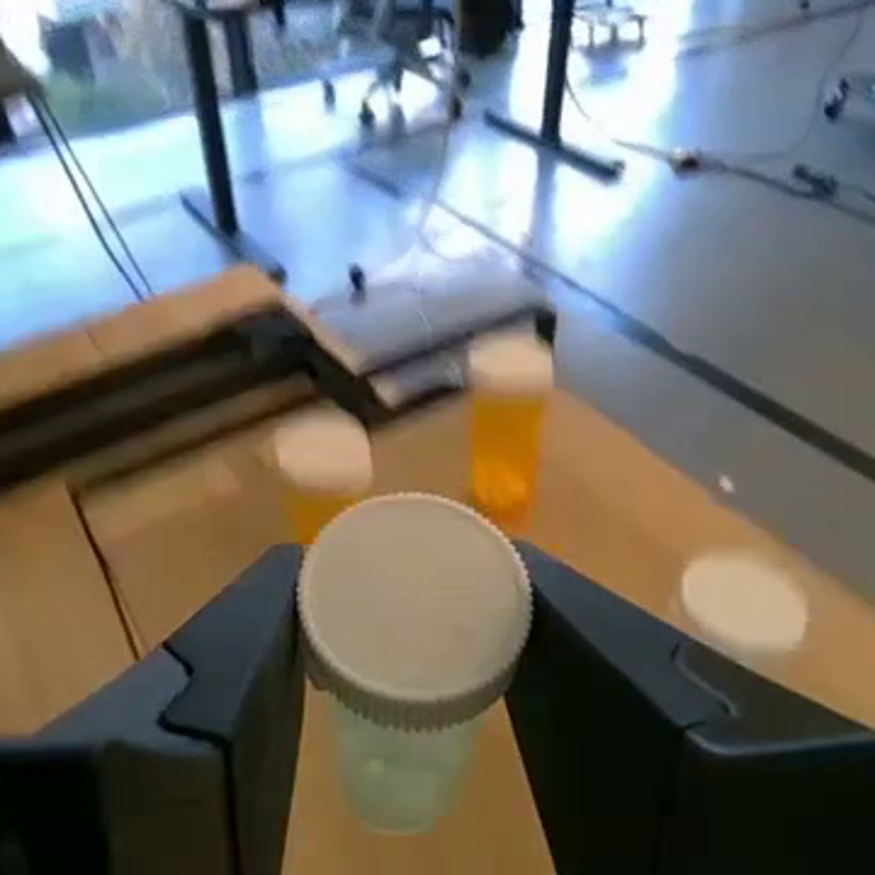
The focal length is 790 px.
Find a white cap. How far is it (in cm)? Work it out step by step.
Location: (411, 582)
Edge pixels: (414, 494), (414, 727)
Span in pixels = 727 - 494 = 233 px
Actual span ≈ 2.6 cm
Depth = focal length * actual span / span in pixels = 790 * 2.6 / 233 = 8.8 cm
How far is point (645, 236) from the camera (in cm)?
246.3
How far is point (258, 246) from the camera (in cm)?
257.9
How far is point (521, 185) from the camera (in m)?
2.801
